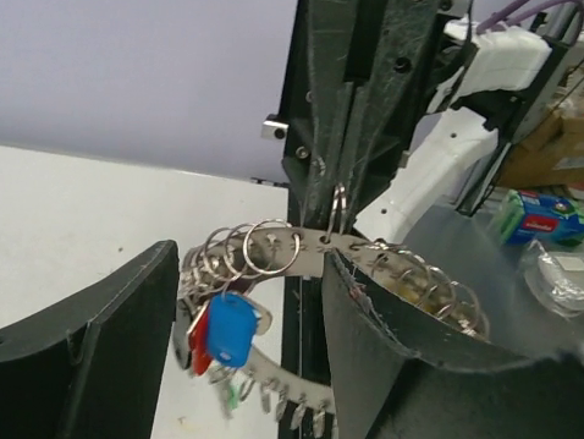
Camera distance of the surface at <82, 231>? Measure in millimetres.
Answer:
roughly 685 millimetres
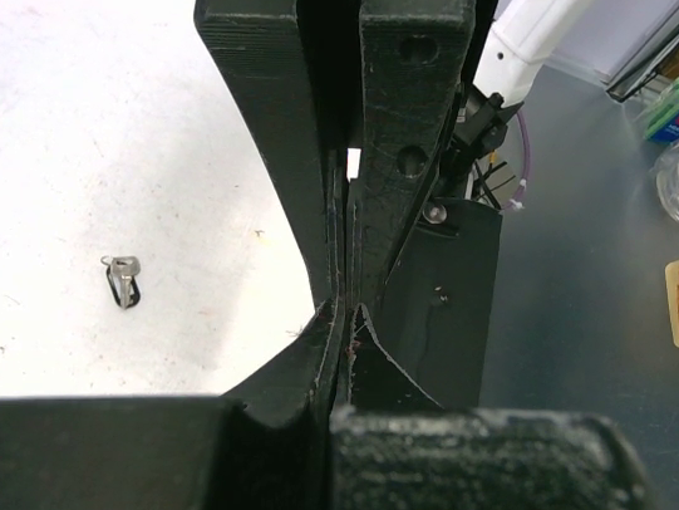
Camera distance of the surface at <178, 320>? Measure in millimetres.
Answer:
roughly 473 millimetres
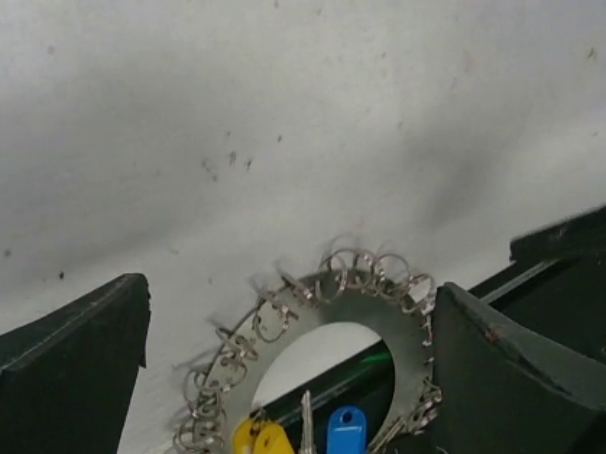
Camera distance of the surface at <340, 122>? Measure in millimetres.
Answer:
roughly 257 millimetres
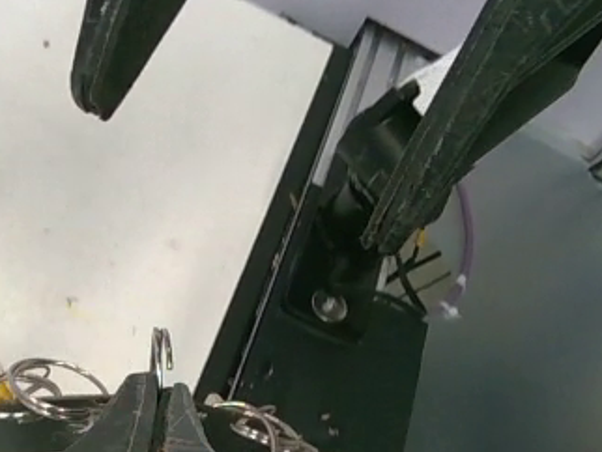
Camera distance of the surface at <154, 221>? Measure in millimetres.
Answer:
roughly 579 millimetres
